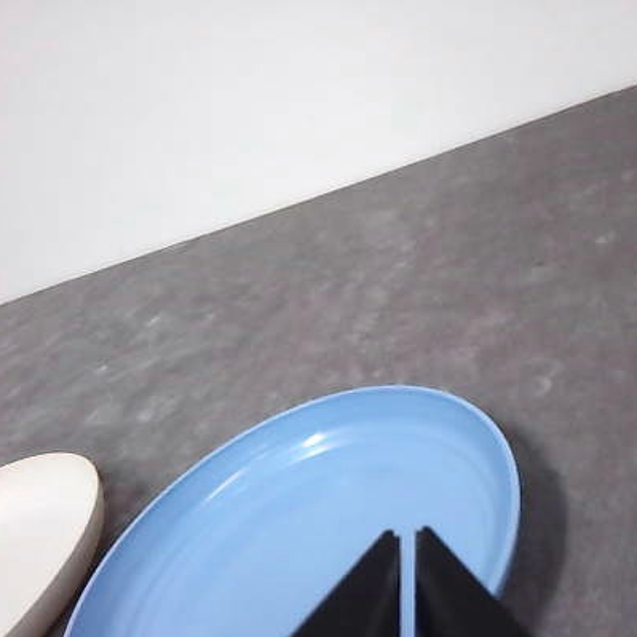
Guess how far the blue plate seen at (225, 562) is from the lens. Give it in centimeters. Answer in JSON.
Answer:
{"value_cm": 32.8}
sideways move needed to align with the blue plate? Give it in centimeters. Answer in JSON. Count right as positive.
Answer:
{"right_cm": -8.2}
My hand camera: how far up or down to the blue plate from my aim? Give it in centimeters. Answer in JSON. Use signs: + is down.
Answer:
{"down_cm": 12.4}
